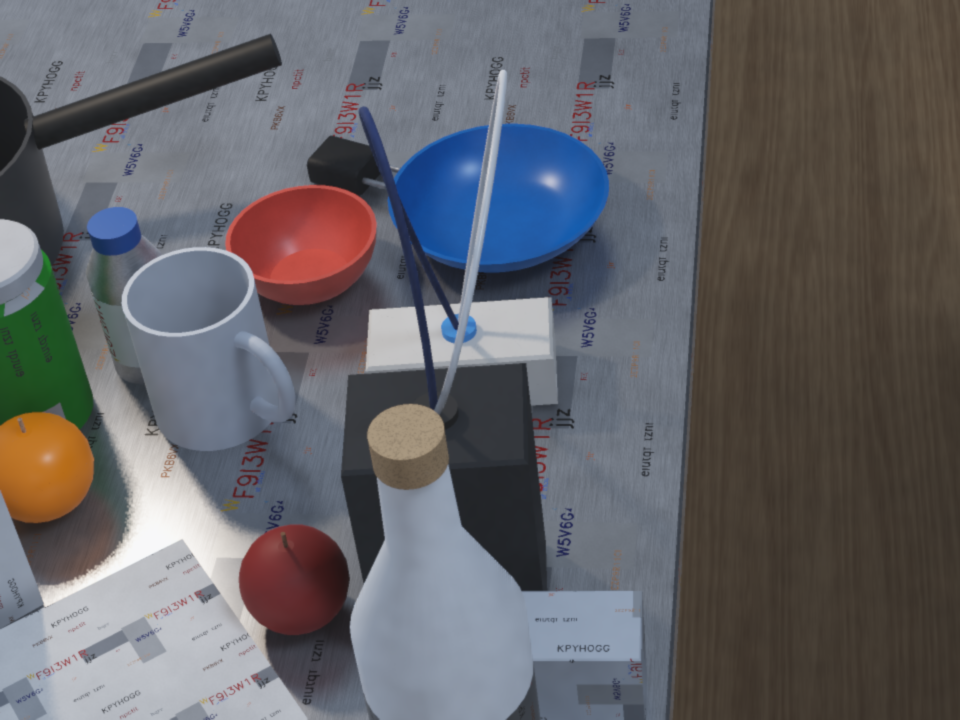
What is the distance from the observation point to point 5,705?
1056 millimetres

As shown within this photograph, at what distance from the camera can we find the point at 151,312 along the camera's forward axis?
47.02 inches

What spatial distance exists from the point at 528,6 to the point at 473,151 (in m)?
0.208

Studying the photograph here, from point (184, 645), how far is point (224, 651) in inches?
0.92

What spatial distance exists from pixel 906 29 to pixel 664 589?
197.1 centimetres

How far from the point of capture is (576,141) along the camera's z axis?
1.324 meters

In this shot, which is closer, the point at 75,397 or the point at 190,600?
the point at 190,600

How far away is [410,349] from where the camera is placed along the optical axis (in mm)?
1181

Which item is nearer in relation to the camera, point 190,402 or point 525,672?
point 525,672

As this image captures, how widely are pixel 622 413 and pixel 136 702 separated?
0.335 metres

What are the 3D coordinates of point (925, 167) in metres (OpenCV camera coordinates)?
(0.598, -0.258, 2.654)

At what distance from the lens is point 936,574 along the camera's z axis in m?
2.153

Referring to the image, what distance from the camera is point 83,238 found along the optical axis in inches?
53.29

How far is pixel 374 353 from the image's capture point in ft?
3.875

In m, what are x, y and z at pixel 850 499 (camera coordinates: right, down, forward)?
(0.420, 0.158, 2.242)

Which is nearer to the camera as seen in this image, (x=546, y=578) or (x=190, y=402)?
(x=546, y=578)

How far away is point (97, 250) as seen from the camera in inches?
46.53

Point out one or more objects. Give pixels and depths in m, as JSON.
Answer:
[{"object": "bowl", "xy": [525, 201], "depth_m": 1.330}, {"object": "charger", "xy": [345, 166], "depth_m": 1.348}]
